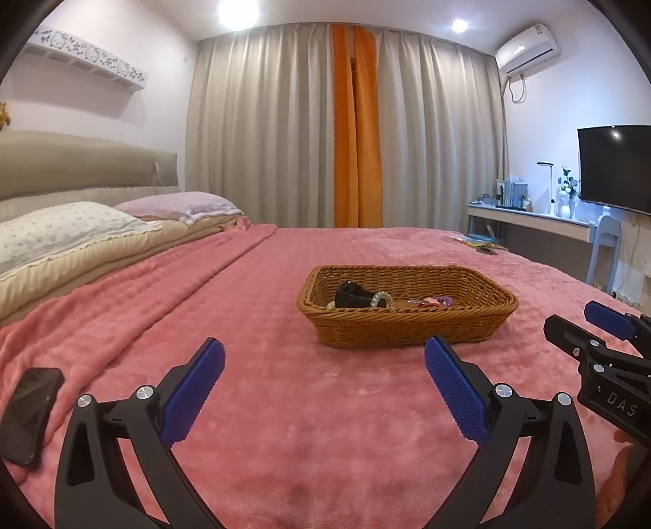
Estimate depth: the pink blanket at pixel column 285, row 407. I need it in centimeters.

about 20 cm

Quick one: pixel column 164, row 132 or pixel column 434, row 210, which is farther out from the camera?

pixel column 434, row 210

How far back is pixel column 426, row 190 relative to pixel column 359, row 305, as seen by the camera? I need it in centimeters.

about 171 cm

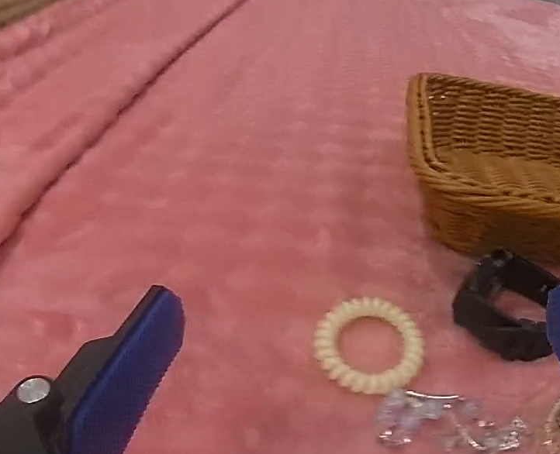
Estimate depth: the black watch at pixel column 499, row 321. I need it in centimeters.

about 21 cm

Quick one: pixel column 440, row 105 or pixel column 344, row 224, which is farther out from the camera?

pixel column 440, row 105

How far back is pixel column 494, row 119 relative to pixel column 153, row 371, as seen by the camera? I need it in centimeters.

about 27 cm

